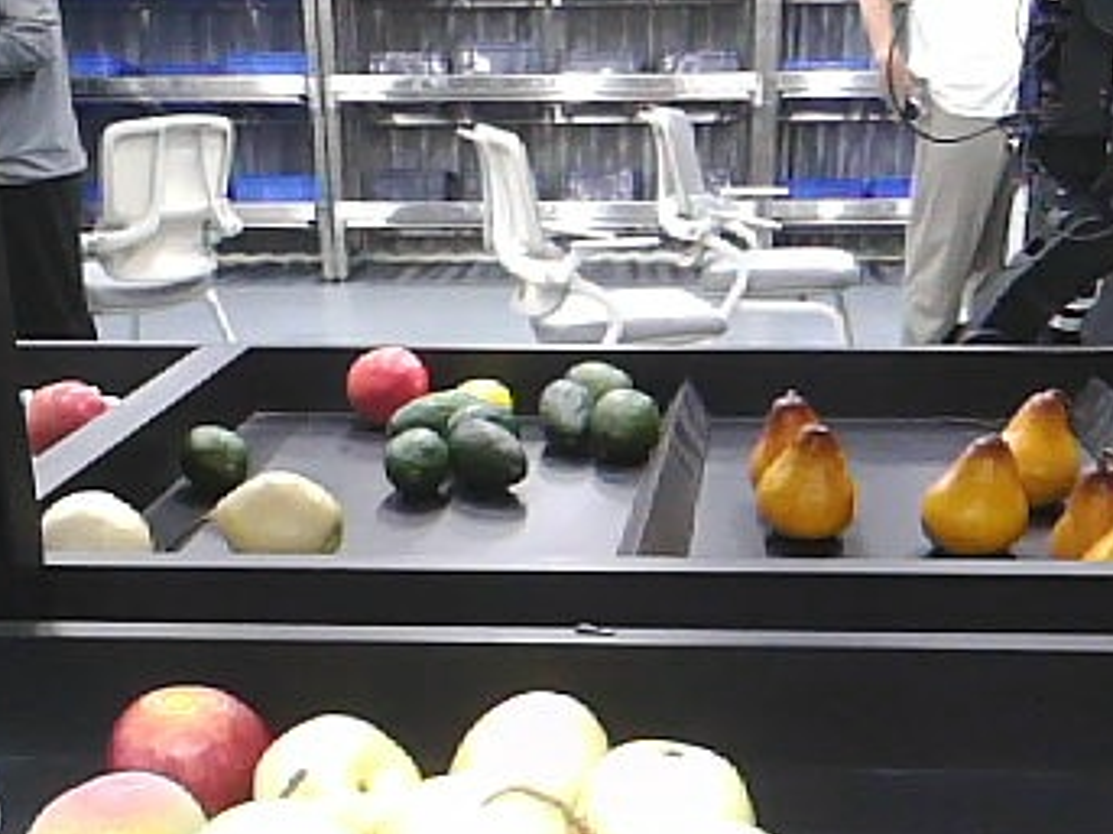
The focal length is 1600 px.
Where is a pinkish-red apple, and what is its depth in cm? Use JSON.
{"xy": [391, 378], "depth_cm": 156.1}
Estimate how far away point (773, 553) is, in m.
1.21
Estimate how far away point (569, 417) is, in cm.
148.0
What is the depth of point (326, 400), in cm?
164.6
